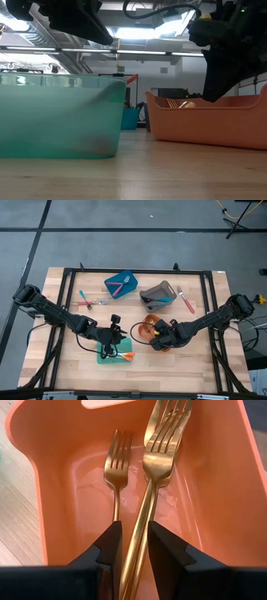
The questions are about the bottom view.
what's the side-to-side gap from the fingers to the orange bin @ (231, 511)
Looks like 6.7 centimetres right.

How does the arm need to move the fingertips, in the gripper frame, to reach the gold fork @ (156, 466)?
I'd say 1.6 centimetres right, 3.2 centimetres up and 3.3 centimetres forward.

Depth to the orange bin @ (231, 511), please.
The orange bin @ (231, 511) sits about 12.4 centimetres away.

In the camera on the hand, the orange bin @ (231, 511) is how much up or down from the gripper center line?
Go 0.4 centimetres up.

